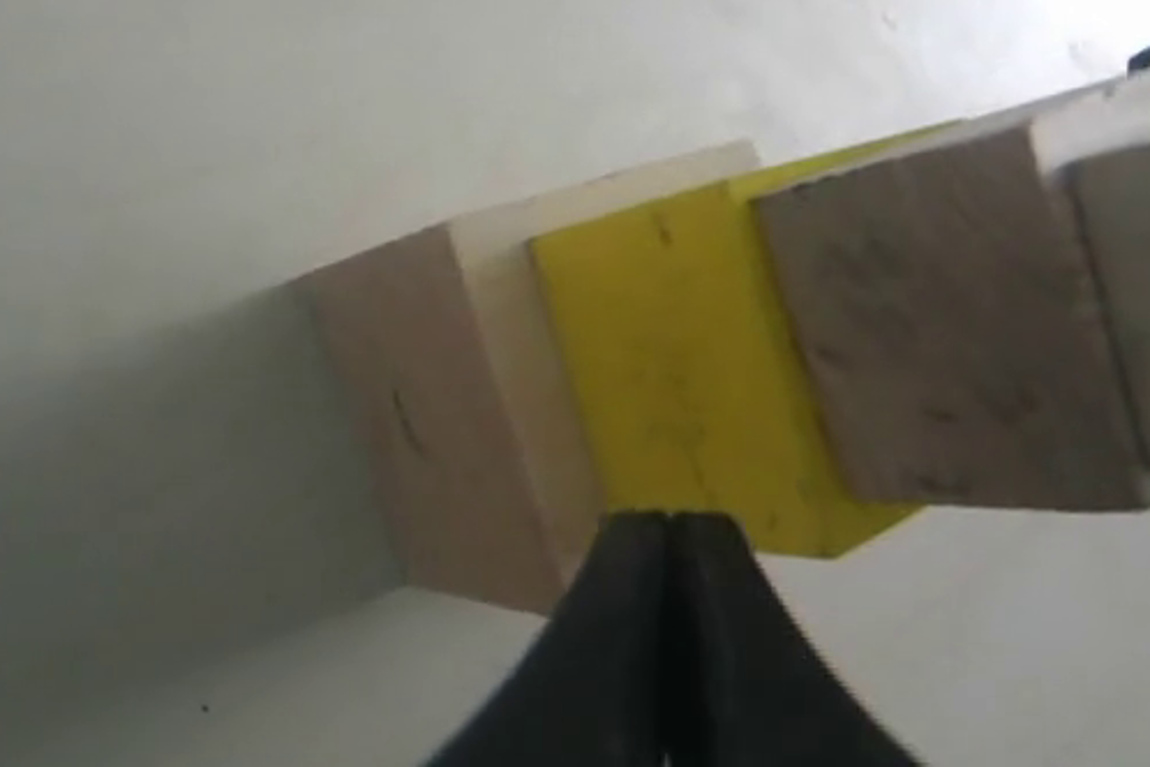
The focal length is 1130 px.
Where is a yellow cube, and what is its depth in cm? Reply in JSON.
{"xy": [686, 382], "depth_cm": 18.7}
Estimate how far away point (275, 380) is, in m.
0.264
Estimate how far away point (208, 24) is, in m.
0.266
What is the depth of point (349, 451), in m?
0.272
